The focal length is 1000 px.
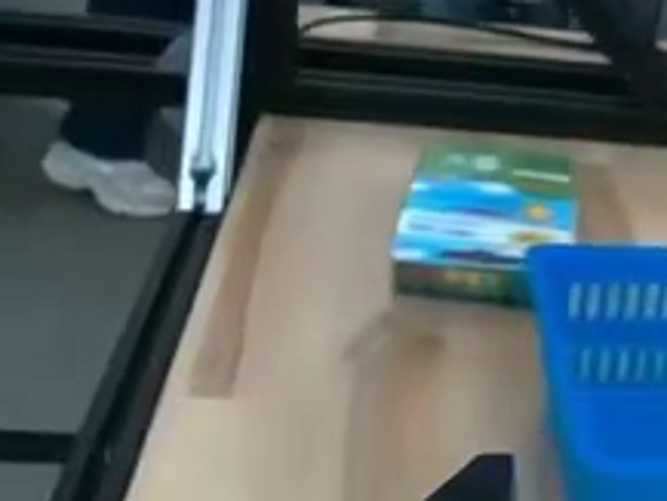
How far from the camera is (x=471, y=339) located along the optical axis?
1.254 feet

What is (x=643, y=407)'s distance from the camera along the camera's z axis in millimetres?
342

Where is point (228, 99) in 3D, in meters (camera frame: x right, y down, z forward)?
(-0.043, -0.066, 0.475)

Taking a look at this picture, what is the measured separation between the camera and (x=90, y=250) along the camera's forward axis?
211.5cm

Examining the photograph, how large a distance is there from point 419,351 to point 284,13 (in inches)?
8.81

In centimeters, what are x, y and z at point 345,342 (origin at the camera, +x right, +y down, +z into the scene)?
(0.6, 3.4, 38.0)

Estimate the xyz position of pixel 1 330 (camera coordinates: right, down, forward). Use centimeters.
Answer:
(-55.0, 14.2, 187.6)

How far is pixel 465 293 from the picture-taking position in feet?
1.305

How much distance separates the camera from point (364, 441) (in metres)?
0.334

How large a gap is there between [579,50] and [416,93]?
125 millimetres

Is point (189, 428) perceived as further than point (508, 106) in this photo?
No

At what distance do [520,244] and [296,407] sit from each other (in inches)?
4.36

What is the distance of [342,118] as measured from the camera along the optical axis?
1.812ft

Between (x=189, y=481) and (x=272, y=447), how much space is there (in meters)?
0.028

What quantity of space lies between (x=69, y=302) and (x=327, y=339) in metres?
1.640

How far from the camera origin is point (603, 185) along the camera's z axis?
1.639 ft

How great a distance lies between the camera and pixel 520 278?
1.270 feet

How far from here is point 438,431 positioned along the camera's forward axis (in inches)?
13.26

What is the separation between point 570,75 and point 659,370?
10.57 inches
